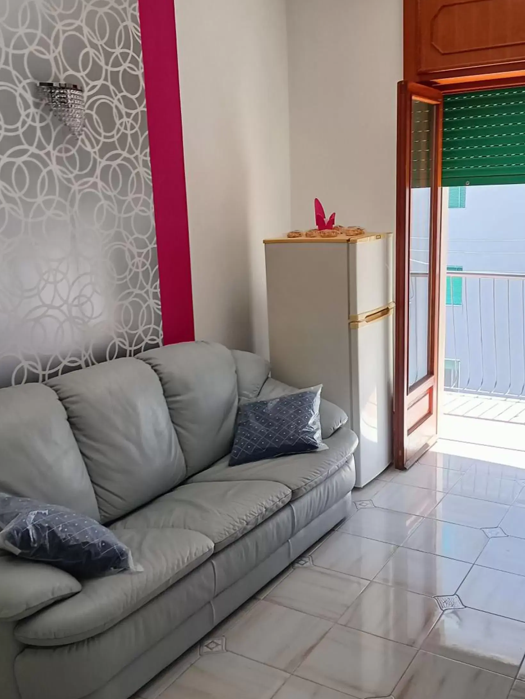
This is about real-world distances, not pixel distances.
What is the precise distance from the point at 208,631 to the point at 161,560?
0.46m

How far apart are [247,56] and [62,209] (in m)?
1.75

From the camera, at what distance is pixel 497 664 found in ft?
8.29

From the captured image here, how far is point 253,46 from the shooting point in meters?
4.30

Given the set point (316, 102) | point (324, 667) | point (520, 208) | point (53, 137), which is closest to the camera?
point (324, 667)

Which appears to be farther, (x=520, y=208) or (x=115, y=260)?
(x=520, y=208)

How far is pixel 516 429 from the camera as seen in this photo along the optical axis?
5006mm

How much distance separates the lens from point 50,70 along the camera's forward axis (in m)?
3.05

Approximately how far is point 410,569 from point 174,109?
2550 mm

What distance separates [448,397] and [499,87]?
97.4 inches

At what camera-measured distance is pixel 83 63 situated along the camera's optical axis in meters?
3.21

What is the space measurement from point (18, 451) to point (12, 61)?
1.53m

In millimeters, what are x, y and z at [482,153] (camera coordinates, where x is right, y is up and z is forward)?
(1387, 1235, 4526)

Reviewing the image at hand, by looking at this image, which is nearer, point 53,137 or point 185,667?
point 185,667

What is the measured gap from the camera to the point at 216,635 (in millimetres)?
2771

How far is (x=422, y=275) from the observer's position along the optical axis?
4414 mm

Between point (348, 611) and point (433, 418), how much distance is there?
208 centimetres

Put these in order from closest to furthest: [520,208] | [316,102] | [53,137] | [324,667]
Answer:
[324,667] < [53,137] < [316,102] < [520,208]

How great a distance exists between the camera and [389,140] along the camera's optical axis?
434 centimetres

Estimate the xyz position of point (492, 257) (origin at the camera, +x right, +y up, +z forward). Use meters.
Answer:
(1.86, 0.74, 5.79)

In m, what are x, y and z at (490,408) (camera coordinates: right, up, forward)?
(1.76, -0.46, 5.49)

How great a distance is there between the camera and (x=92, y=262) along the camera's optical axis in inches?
131
